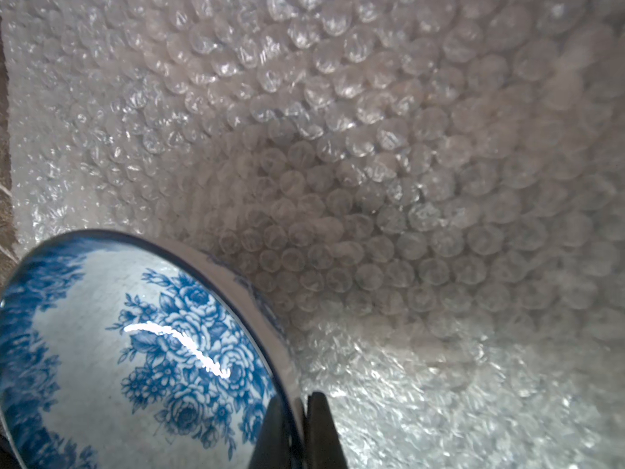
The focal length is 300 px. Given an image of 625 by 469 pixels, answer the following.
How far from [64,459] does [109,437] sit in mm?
15

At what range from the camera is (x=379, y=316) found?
118mm

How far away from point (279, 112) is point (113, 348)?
0.380 ft

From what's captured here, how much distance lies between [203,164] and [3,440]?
12.93 inches

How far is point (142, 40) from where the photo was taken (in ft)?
0.385

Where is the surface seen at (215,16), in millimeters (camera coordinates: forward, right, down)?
(108, -36, -74)

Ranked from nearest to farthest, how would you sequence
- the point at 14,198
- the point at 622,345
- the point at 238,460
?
the point at 622,345 → the point at 238,460 → the point at 14,198

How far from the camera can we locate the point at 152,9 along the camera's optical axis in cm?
11.3

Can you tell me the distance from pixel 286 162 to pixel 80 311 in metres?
0.097

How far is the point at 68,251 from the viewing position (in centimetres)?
8.9

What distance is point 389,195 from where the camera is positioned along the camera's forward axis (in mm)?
106

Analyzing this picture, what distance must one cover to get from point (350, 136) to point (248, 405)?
0.108 meters

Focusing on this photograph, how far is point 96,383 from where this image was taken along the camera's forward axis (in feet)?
0.395

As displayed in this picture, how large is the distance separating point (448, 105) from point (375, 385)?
10.1cm

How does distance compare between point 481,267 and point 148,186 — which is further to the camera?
point 148,186

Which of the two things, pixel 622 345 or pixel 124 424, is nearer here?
pixel 622 345

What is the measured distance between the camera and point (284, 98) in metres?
0.108

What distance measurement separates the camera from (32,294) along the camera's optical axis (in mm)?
96

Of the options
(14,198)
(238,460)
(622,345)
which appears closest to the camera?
(622,345)

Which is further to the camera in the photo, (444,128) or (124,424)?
(124,424)

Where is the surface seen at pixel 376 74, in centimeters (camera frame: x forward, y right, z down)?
(9.9, 2.0, -4.8)

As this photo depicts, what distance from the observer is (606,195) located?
9.1cm

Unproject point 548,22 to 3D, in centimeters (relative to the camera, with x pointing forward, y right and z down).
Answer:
(8.6, 6.4, -5.4)
